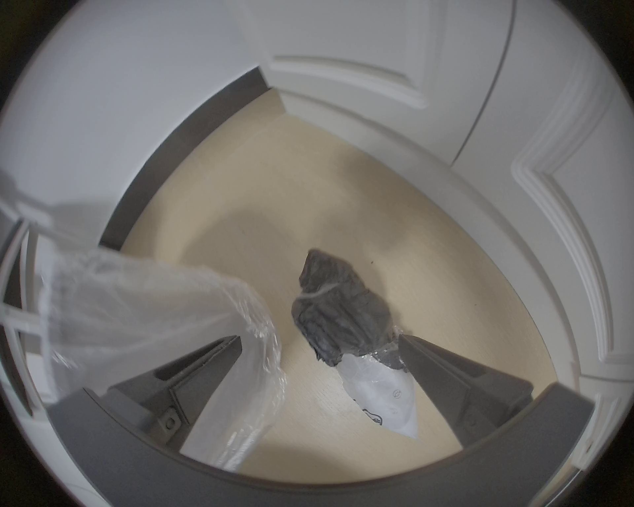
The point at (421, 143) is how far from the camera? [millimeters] It's roughly 158 mm from the lens.
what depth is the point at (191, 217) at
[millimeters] Maybe 335 mm.
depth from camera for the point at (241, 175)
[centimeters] The camera is 33.0 cm from the point at (241, 175).
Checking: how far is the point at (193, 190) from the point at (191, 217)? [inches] Around 3.3 in, point to point.
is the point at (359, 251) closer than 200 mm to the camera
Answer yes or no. no
